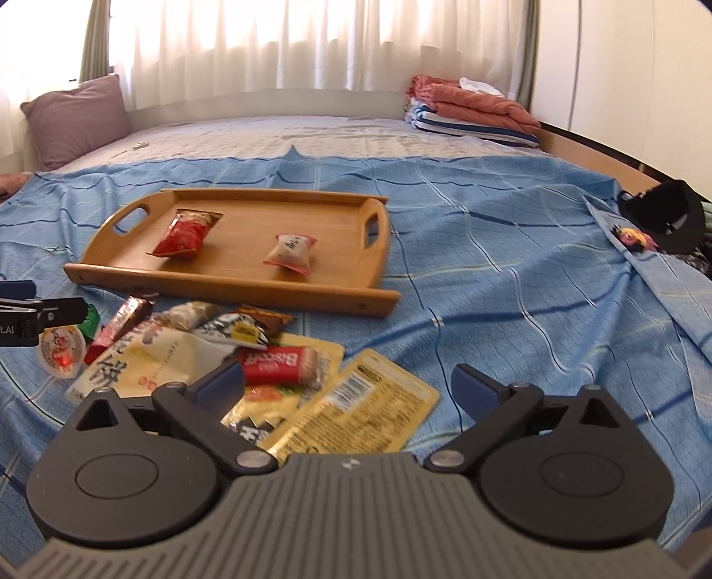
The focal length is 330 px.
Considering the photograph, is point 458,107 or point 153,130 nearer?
point 458,107

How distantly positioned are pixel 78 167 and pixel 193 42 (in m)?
0.896

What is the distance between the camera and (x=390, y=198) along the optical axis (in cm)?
53.8

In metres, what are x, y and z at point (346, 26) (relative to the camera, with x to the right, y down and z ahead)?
(-0.029, -1.232, 1.235)

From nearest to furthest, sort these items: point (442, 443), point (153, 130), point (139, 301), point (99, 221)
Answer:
point (442, 443), point (139, 301), point (99, 221), point (153, 130)

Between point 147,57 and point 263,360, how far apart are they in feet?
6.310

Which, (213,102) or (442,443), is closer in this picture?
(442,443)

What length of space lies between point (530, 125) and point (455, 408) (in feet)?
4.566

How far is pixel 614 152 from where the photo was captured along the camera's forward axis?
793 millimetres

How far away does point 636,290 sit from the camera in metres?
0.326

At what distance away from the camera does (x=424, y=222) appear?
454mm

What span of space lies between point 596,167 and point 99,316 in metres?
1.344

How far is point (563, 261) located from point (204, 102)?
175.7cm

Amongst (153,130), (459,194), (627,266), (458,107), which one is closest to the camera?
(627,266)

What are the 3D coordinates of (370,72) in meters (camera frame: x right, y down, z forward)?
(0.084, -1.022, 1.369)

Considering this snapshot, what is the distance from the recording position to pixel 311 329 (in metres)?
0.274

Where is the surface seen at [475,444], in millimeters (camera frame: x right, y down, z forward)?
(26, 33, 61)

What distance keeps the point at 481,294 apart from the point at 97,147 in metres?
1.773

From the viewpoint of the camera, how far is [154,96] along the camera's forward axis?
1.353m

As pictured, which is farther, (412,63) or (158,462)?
(412,63)

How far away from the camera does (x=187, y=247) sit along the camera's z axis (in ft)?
1.056

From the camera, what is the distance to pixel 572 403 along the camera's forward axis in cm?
7.1

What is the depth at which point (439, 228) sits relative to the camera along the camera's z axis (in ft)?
1.336
